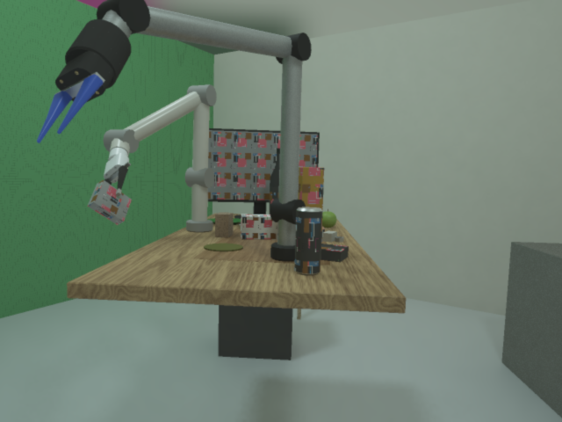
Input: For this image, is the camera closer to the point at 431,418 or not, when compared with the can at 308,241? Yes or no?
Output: No.
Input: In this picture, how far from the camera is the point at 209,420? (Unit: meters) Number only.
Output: 1.85
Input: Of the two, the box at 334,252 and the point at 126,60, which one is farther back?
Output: box at 334,252
